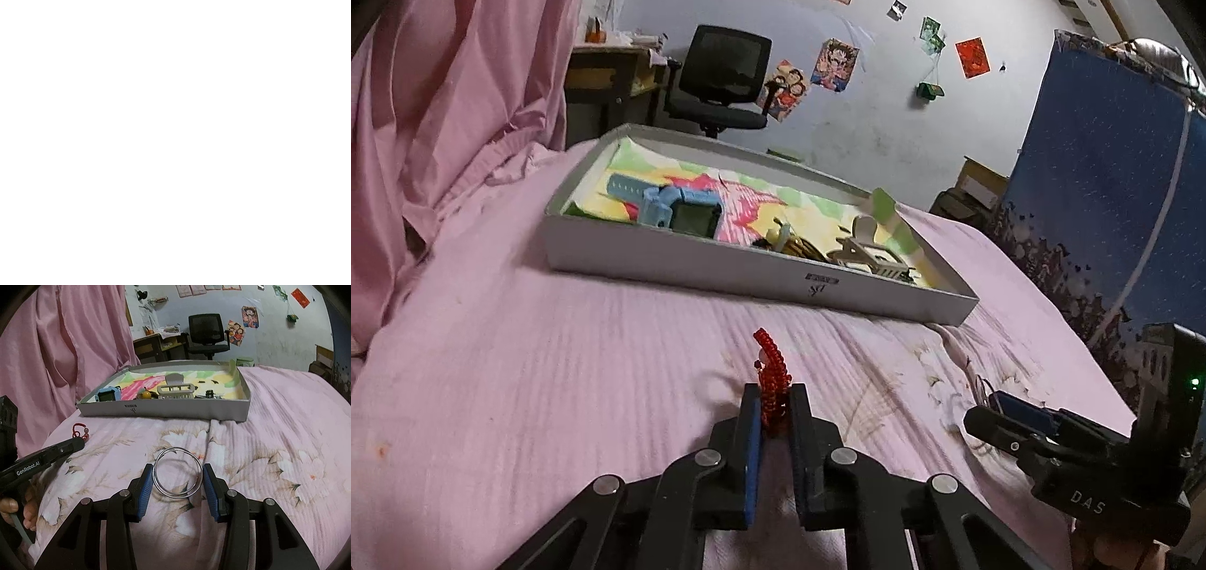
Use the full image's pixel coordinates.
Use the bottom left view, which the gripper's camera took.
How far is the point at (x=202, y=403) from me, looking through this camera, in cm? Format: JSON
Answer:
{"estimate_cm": 17.5}
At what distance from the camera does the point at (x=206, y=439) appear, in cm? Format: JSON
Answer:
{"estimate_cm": 15.8}
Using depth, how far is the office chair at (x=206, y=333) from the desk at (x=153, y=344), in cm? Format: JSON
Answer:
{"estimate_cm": 102.1}
